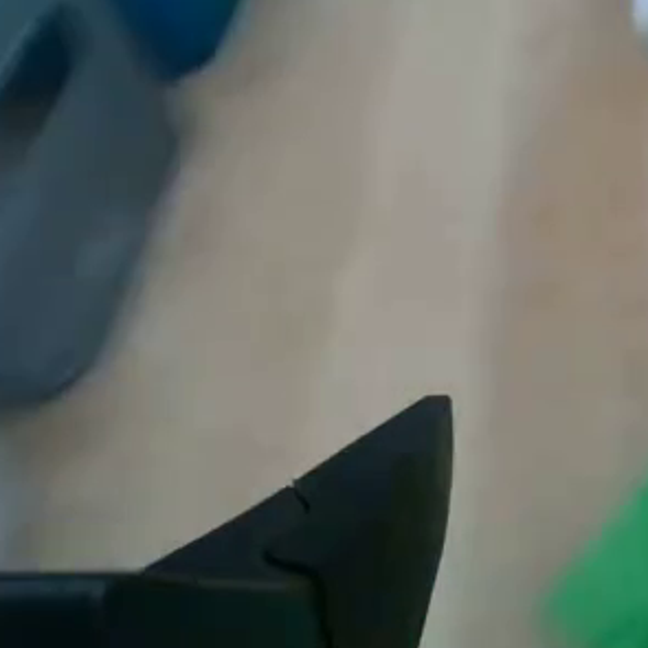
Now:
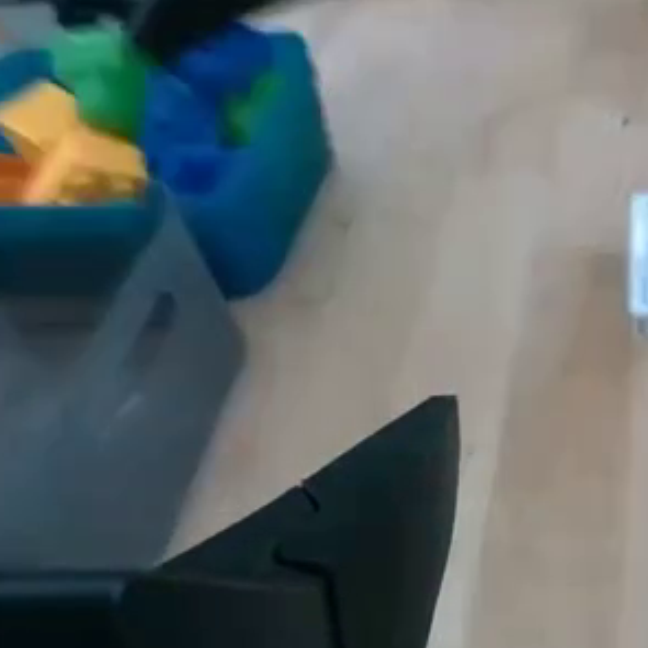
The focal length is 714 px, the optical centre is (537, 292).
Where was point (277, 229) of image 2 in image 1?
out of view
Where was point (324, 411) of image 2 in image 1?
[282, 183]
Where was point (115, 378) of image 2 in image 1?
out of view
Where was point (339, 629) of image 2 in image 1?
on the gripper
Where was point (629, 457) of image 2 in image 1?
out of view
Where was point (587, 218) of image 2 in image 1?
out of view
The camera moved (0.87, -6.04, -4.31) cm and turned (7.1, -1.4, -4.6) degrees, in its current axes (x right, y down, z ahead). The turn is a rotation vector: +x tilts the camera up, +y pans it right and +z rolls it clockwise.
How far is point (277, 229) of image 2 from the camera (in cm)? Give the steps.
Match in image 1: out of view, so can't triangulate
Depth ≈ 32.5 cm
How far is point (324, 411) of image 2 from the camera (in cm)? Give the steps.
Match in image 1: (282, 183)
Lens distortion: small
With the camera's turn undone = (282, 183) rotated by (-7.1, 1.4, 4.6) degrees = (310, 254)
Shift in y = 254 - 411 = -157 px
Pixels from centre = 254 - 292 = -38 px
Depth = (focal length × move down - pixels from centre × move ahead) / shift = (714 × (-6.04) - (-38) × (-4.31)) / (-157) = (-4312.56 - 163.78) / (-157) = -4476.34 / (-157) = 28.5 cm
